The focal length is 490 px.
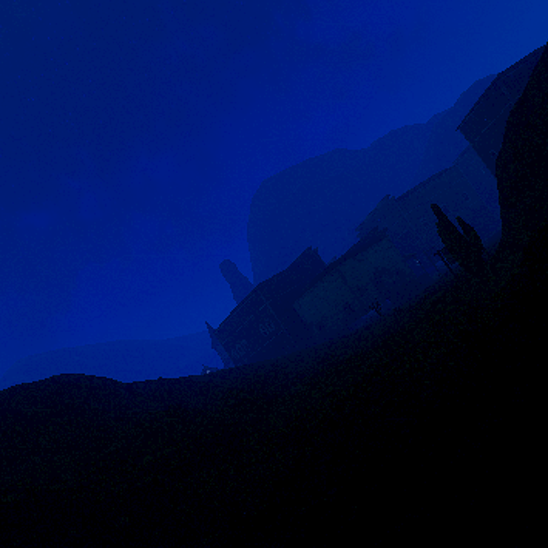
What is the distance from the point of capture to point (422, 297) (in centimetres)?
3757

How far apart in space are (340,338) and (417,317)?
1955 centimetres

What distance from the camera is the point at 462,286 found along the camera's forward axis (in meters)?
24.8

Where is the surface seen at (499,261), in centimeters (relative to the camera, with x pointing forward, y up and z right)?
(2023, 44, 914)

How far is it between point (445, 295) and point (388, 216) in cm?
5046

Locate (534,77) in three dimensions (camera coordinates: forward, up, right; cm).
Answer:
(2196, 819, 1105)

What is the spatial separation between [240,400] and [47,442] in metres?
9.13

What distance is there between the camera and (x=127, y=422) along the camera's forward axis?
23163 millimetres

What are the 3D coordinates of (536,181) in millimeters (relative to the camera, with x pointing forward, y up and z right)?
(19818, 3538, 10248)

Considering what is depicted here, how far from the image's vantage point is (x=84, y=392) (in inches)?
1197

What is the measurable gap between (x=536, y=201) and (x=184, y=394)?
2694cm

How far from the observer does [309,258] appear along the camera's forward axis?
69.4m

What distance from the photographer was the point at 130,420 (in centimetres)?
2328

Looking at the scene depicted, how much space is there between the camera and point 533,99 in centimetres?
2150

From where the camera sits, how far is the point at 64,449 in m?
21.4

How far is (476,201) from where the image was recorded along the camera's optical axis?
73526mm

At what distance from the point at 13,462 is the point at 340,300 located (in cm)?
4001

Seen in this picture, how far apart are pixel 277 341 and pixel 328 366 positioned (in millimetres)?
33174
